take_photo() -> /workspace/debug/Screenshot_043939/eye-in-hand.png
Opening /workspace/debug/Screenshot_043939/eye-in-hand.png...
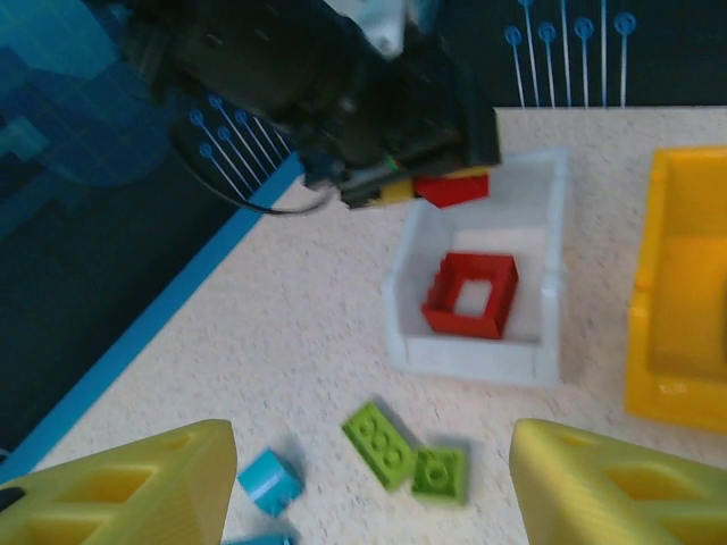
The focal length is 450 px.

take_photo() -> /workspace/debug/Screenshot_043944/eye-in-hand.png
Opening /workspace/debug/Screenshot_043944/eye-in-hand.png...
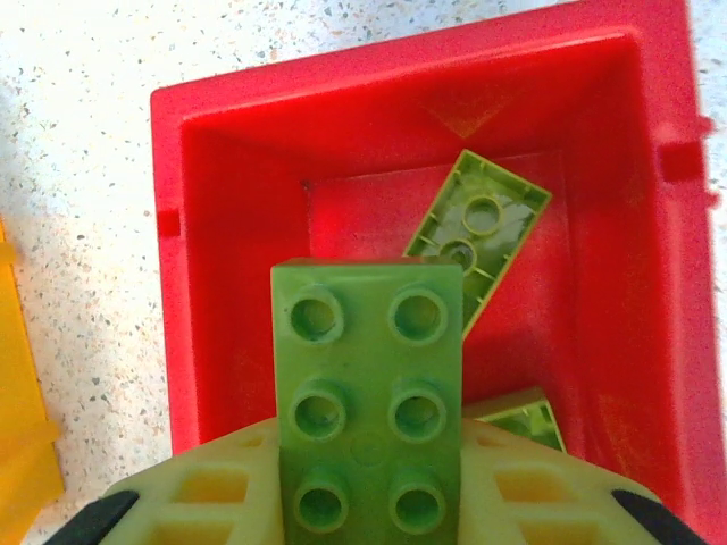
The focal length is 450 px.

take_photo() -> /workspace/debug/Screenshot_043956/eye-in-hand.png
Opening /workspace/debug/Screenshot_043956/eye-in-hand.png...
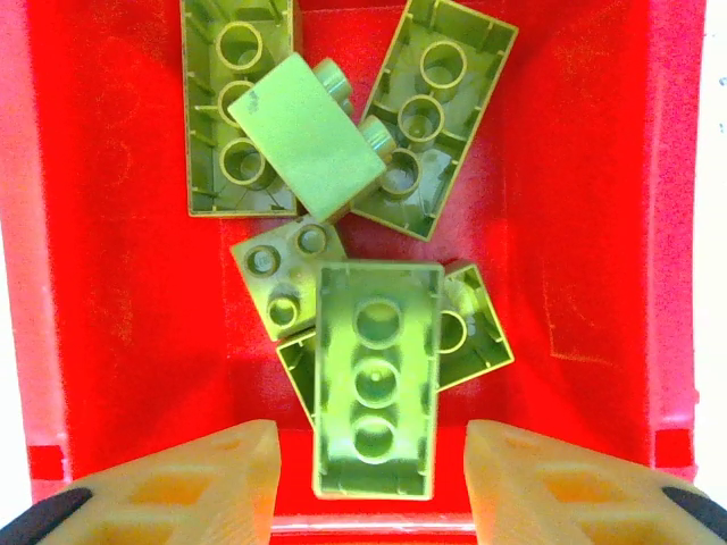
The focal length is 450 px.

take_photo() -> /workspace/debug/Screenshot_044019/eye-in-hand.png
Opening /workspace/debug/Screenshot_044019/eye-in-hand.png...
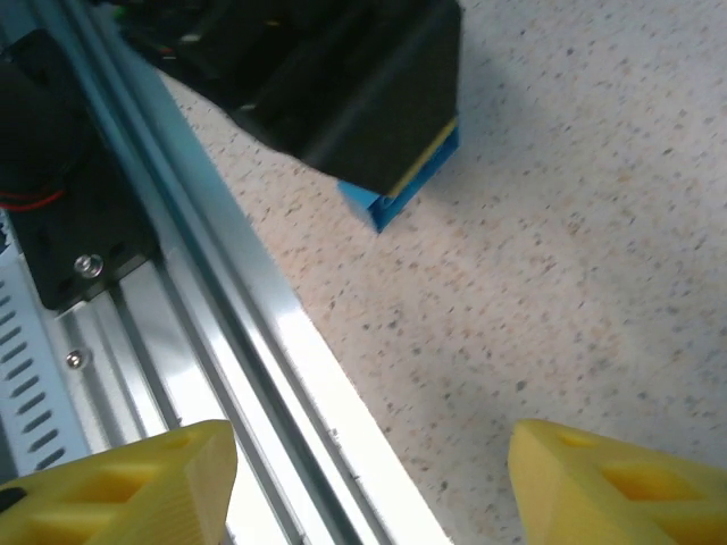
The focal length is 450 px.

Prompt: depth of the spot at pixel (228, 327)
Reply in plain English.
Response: It's 9 inches away.

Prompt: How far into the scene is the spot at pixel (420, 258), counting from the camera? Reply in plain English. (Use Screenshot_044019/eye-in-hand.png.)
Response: 9 inches or so.

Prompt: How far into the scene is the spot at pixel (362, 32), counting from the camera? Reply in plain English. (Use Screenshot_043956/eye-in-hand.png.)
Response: I'd say 6 inches.

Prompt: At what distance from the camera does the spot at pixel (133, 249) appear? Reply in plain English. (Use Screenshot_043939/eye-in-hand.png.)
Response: I'd estimate 23 inches.

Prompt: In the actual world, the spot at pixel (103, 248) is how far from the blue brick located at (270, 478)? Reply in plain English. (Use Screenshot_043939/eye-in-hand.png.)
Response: 15 inches

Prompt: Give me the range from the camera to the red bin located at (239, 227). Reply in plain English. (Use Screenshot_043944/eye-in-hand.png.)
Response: Around 5 inches.

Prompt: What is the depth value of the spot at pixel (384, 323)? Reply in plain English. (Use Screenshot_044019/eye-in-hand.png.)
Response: 8 inches.

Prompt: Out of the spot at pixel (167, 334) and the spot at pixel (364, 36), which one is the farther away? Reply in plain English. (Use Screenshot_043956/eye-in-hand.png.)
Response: The farther one is the spot at pixel (364, 36).

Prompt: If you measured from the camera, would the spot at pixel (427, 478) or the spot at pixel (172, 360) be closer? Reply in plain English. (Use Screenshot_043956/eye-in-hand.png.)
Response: That's the spot at pixel (427, 478).

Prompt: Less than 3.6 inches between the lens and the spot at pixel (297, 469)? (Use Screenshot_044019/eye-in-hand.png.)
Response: no

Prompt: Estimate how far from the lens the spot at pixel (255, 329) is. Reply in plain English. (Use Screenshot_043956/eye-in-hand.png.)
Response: Close to 6 inches.

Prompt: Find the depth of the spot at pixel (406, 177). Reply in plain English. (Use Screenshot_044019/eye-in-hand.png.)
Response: About 6 inches from the camera.

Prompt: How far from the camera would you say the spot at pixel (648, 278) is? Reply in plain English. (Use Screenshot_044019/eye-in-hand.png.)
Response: 8 inches.

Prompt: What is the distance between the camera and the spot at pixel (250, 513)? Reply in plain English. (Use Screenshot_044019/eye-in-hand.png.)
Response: I'd estimate 8 inches.

